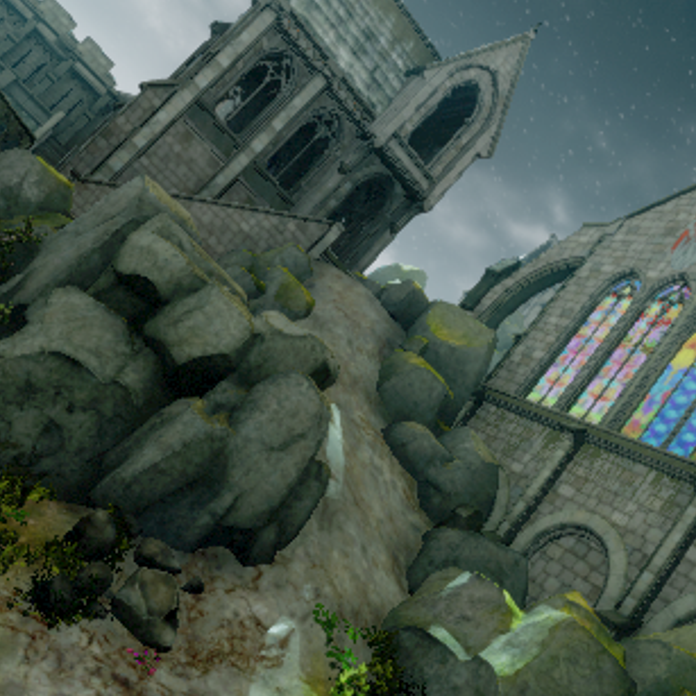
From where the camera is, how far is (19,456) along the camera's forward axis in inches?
580

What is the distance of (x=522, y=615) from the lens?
1620 centimetres

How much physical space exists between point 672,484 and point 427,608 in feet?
28.1

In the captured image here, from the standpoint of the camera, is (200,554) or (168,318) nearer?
(200,554)

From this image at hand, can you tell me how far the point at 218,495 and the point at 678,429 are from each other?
14.5 meters

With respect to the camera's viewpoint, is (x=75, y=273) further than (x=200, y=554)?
Yes

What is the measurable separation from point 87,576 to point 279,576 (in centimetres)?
418

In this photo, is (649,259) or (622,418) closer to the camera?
(622,418)

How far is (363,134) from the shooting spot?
31.2 m

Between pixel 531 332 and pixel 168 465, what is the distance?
62.2ft

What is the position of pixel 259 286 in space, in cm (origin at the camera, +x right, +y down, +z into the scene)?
(-309, -219, 2499)

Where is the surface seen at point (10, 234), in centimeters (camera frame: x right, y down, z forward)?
(-931, -317, 1969)

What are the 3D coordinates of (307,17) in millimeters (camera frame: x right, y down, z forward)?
(-1770, -14128, 29875)

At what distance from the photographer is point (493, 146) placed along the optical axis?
33670 millimetres

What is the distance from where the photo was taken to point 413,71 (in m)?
32.9

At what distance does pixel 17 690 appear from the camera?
9.98 metres

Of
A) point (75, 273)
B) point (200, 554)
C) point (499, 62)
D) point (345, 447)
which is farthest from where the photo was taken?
point (499, 62)

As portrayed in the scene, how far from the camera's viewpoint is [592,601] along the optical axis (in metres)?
20.1

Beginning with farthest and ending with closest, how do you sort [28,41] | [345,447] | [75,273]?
[28,41] → [345,447] → [75,273]

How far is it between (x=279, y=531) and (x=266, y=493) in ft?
3.03

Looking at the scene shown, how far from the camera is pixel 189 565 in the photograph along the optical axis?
14.2 m

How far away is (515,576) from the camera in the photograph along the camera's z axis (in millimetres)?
19269

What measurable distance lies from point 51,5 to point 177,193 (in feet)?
78.3
